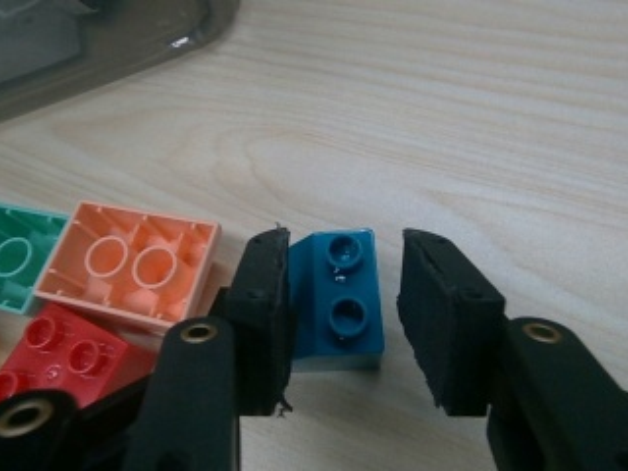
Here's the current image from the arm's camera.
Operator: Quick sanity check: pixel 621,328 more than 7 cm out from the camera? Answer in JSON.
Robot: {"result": true}
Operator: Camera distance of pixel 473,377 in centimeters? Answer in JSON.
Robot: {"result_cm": 7}
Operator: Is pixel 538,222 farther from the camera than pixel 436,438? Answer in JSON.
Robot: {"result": true}
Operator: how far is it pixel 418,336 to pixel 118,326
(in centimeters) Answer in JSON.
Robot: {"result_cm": 9}
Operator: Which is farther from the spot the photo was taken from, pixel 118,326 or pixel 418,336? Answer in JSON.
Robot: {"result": "pixel 118,326"}
